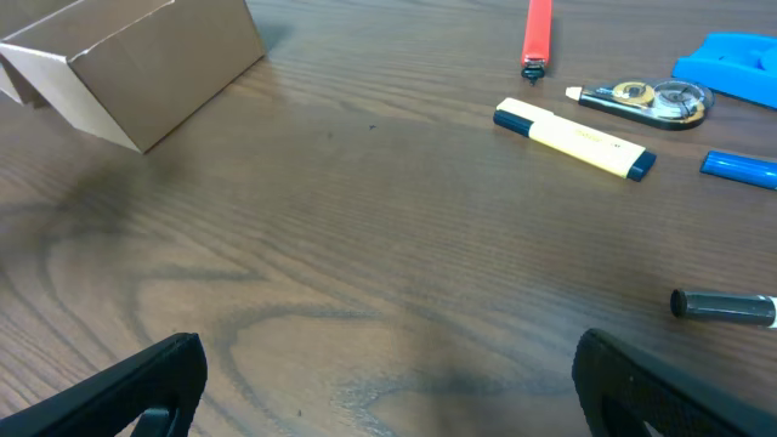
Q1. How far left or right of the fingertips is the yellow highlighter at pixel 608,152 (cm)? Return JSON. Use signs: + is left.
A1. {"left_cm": -15.1}

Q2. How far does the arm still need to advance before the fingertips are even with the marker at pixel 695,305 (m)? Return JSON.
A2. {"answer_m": 0.089}

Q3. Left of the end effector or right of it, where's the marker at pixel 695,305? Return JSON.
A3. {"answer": "right"}

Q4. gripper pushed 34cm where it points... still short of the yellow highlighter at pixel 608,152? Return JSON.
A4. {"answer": false}

